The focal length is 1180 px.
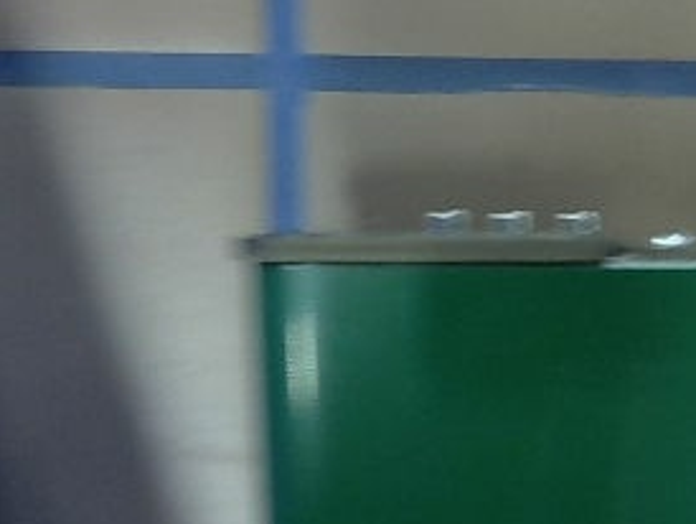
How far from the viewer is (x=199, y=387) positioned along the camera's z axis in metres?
0.334

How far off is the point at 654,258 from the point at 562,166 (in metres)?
0.071

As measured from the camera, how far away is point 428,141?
1.057 ft

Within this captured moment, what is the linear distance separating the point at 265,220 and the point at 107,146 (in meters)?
0.048

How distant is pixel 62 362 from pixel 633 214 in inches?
6.45

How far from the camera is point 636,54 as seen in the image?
1.030 feet

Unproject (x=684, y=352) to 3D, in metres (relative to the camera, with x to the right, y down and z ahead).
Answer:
(0.073, 0.020, 0.250)

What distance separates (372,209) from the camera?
32.5 centimetres

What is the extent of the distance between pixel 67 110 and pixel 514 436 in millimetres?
158

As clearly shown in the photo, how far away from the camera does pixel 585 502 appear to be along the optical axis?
25.6 cm

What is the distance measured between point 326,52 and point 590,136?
7.6 centimetres

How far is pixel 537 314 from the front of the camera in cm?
25.3

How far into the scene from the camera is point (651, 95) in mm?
314

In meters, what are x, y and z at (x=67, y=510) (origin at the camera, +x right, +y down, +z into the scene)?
(-0.078, 0.069, 0.341)

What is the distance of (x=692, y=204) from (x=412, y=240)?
101 mm

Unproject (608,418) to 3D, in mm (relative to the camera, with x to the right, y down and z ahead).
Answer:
(57, 34, 254)

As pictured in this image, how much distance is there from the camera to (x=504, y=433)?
10.11 inches

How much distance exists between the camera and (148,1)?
0.327m
